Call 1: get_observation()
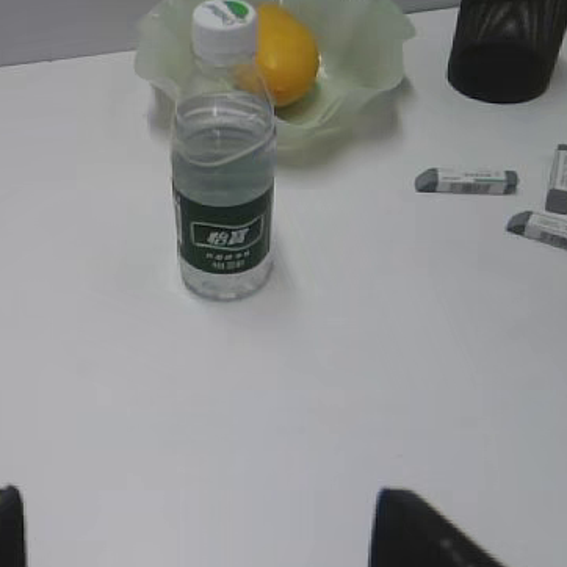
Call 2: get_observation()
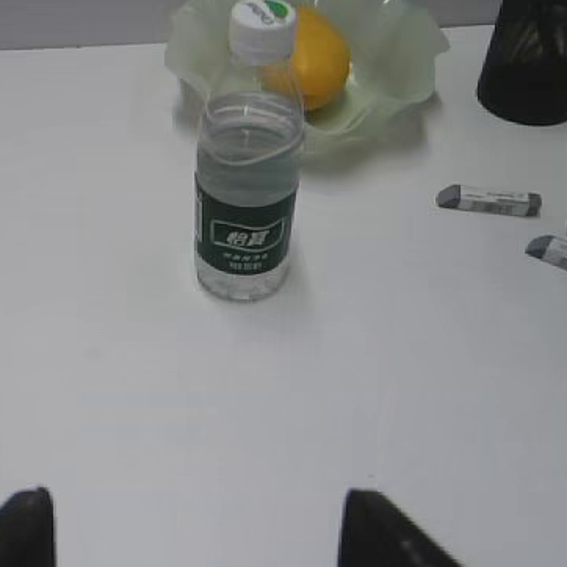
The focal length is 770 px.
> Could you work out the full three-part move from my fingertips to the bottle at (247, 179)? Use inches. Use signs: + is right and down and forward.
+1.3, -0.3, +12.4
